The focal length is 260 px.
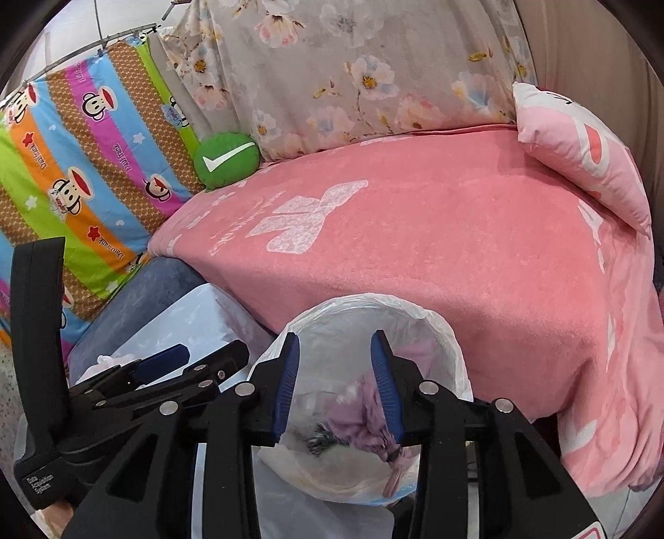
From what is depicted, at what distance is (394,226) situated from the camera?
15.67 inches

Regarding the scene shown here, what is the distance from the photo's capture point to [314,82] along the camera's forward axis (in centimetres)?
73.1

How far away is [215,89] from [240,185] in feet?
1.760

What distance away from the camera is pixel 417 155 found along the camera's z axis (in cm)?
58.6

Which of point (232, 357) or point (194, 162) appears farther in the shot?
point (194, 162)

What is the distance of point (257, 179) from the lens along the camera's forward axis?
950 mm

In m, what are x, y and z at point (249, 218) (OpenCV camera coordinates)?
(-0.225, -0.162, 0.650)

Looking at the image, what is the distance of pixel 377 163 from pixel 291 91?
534mm

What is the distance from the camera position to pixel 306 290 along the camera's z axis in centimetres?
41.0

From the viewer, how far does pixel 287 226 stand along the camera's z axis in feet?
1.716

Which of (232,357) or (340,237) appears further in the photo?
(340,237)

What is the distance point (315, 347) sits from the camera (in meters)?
0.367

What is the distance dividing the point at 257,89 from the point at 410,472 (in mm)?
1227

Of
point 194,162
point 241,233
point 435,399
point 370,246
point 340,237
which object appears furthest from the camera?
point 194,162

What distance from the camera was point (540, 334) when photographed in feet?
0.678

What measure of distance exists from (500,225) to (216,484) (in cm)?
39.9

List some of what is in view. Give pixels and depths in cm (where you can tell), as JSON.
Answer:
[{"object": "pink pillow", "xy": [581, 154]}, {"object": "green round cushion", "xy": [226, 160], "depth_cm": 109.0}]

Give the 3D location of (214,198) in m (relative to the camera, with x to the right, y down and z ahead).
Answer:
(-0.523, -0.353, 1.001)
